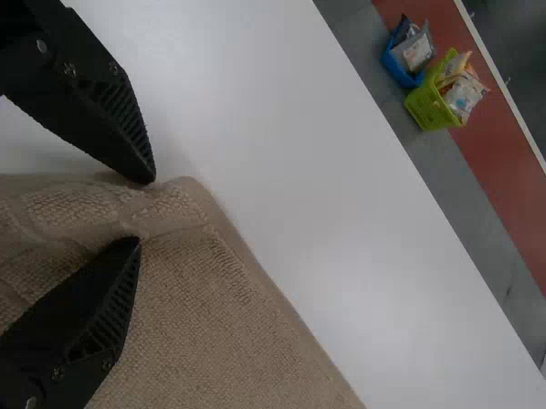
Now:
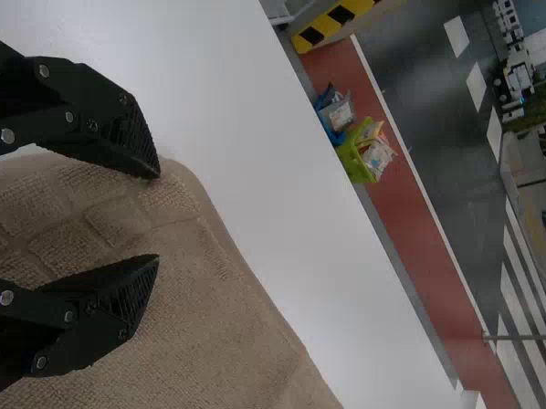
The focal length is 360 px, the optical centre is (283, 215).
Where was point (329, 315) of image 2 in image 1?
[364, 322]
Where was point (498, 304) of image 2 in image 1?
out of view
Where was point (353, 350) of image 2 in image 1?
[401, 362]
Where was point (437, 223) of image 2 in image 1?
[544, 166]
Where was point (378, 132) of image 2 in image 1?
[464, 66]
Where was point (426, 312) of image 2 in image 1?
[528, 269]
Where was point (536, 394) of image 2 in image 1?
out of view
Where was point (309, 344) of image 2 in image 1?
[333, 364]
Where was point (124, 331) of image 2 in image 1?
on the gripper
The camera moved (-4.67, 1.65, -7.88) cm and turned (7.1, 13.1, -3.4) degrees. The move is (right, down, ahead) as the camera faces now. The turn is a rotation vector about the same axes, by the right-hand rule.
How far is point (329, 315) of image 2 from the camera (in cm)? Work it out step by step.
Match in image 1: (364, 322)
Lens distortion: small
Corrected for the turn = (364, 322) rotated by (-7.1, -13.1, 3.4) degrees = (274, 372)
Disparity in y = 372 - 315 = 57 px
Pixels from centre = 372 - 215 = 157 px
Depth = (focal length × move down - pixels from centre × move ahead) / disparity = (360 × 1.65 - 157 × (-7.88)) / 57 = (594 - (-1237.16)) / 57 = 1831.16 / 57 = 32.1 cm
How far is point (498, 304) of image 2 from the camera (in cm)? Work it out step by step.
Match in image 1: out of view, so can't triangulate
Depth by eye ≈ 382.1 cm
